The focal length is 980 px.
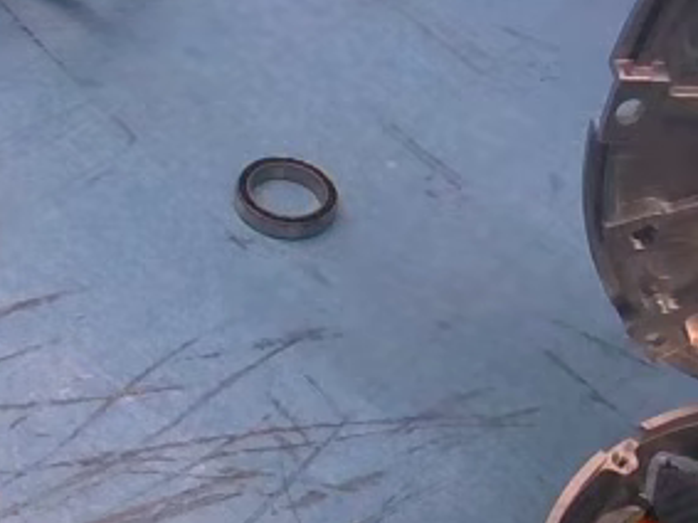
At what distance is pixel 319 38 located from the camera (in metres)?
0.26

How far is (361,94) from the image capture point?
0.806 feet

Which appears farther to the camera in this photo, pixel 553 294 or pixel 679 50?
pixel 553 294

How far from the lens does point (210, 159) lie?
215 mm

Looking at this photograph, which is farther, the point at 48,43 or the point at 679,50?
the point at 48,43

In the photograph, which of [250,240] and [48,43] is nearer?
[250,240]

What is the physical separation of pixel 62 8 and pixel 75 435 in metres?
0.13

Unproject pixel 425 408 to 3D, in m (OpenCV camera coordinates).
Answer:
(0.014, 0.027, 0.180)

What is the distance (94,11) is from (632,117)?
0.17m

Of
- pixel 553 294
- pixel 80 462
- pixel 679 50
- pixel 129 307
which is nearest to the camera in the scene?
pixel 679 50

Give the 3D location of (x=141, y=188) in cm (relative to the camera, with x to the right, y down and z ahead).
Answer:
(-4.4, -1.5, 20.3)

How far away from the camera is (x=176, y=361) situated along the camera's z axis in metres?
0.17

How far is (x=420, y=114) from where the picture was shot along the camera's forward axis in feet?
0.81

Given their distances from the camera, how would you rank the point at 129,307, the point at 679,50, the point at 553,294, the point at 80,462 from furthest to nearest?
the point at 553,294 → the point at 129,307 → the point at 80,462 → the point at 679,50

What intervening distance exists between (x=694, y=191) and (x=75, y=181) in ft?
0.41

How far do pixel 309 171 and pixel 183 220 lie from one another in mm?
31

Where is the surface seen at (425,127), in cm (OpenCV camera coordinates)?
(1.7, -3.1, 24.2)

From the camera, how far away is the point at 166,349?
174mm

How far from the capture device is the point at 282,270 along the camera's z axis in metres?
0.20

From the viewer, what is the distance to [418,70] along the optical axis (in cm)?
25.9

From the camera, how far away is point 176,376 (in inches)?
6.70

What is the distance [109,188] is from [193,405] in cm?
5.8

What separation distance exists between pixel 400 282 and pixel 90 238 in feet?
0.21
